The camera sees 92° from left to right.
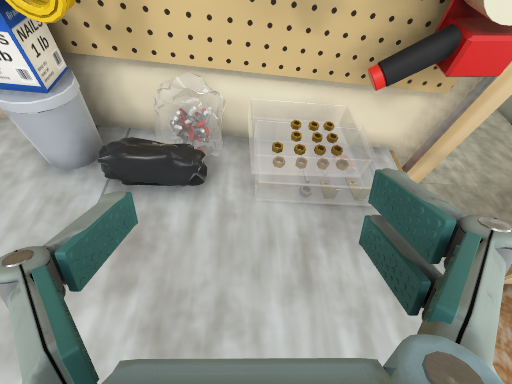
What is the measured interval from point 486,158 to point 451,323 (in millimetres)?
2844

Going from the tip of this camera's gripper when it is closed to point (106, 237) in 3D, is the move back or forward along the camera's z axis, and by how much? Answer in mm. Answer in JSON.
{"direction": "back", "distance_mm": 25}

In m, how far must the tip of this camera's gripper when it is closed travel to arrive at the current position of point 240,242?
0.236

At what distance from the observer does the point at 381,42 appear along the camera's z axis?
1.106ft

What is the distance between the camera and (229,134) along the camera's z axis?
486mm

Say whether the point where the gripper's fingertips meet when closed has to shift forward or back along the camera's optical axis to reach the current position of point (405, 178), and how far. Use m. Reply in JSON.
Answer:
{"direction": "back", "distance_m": 0.021}

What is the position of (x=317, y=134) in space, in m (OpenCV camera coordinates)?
(0.104, -0.097, 0.419)

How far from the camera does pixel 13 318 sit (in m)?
0.066

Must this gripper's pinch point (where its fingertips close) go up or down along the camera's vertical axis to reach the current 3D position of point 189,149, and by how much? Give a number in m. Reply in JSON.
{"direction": "up", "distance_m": 0.072}

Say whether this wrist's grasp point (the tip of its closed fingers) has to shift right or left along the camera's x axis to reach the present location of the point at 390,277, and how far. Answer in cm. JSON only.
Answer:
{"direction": "right", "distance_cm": 6.1}

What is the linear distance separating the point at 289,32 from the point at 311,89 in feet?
0.354

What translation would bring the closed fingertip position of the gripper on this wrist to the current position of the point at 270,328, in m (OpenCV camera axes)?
(0.020, 0.155, 0.166)

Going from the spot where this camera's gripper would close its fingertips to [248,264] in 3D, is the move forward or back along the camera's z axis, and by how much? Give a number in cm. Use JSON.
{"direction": "forward", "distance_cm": 20.8}

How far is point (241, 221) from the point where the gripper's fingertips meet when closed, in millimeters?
250

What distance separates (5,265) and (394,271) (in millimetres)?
139

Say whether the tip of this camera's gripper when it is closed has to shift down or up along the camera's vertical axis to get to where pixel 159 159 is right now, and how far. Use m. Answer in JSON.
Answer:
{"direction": "up", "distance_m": 0.053}

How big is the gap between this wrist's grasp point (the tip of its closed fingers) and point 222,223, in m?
0.248

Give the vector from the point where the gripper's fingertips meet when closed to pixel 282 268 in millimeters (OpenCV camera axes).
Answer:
(39, 97, 211)

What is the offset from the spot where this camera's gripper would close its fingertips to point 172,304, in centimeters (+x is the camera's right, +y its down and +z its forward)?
(-9.8, 12.7, 16.8)

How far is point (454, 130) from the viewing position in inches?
18.79
